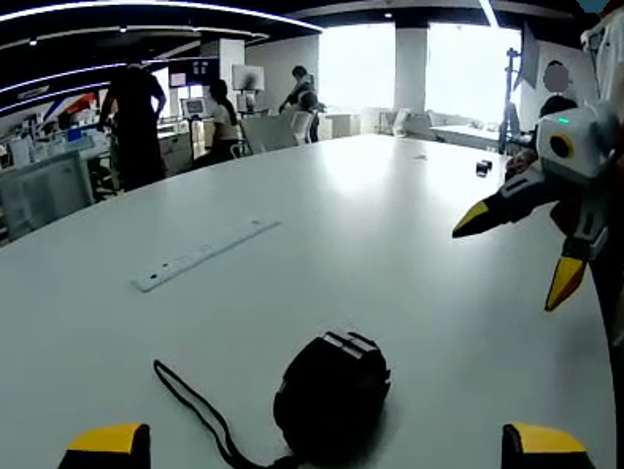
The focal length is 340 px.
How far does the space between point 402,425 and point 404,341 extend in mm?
107

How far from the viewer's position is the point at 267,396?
260mm

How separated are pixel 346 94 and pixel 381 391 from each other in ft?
21.687

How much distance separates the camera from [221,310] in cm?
37.8

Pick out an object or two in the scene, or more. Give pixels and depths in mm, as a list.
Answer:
- tape measure (329, 395): 185 mm

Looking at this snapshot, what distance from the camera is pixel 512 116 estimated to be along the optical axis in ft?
6.252

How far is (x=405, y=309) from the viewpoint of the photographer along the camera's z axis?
37.4 cm

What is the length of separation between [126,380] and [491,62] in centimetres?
594.7

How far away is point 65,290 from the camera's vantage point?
0.424m

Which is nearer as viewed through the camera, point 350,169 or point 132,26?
point 350,169

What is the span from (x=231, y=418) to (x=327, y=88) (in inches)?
269.86

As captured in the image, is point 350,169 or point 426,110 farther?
point 426,110

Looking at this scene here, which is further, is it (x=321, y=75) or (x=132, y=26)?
(x=321, y=75)

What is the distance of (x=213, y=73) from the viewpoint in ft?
11.996

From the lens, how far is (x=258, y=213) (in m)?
0.685

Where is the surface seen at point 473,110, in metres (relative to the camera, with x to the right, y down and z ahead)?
(2.601, -2.138, 4.838)

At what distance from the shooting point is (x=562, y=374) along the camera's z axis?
0.818ft

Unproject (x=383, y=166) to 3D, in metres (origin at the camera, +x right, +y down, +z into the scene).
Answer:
(0.251, -0.249, 1.170)
